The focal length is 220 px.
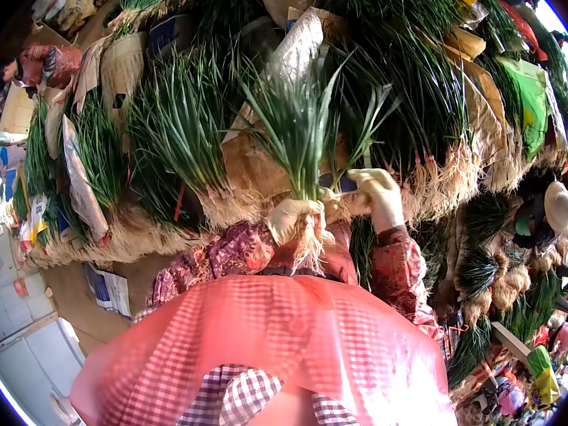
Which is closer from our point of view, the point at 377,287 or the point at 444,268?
the point at 377,287

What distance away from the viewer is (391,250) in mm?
333

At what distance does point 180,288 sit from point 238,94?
445 mm

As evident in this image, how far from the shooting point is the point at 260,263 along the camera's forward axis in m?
0.36

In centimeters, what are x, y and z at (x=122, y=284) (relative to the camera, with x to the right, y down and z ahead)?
(-146.1, 64.7, 149.1)

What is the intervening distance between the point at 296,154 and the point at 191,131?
266 mm

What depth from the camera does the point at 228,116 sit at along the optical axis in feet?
1.60

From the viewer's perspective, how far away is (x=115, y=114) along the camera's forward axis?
1.813ft

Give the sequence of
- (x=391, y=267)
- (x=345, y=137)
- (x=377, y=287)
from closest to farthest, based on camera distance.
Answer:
(x=391, y=267) → (x=377, y=287) → (x=345, y=137)

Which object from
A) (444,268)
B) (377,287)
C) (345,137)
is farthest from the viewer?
(444,268)

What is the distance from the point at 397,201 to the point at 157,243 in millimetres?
880

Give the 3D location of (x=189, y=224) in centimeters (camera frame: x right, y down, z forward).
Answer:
(-30.6, 3.8, 66.4)

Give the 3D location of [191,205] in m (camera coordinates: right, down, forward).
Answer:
(-0.268, -0.023, 0.591)

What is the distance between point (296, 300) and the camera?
8.84 inches

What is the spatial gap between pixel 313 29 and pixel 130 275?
6.587 ft

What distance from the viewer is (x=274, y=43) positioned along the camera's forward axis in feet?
1.57

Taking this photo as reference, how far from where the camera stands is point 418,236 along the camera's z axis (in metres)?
1.11

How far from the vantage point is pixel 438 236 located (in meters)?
1.19

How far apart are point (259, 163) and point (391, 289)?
15.26 inches

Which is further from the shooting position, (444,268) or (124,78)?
(444,268)

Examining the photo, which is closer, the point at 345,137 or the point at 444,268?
the point at 345,137

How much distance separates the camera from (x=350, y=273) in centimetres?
52.6

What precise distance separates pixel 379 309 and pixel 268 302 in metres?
0.14
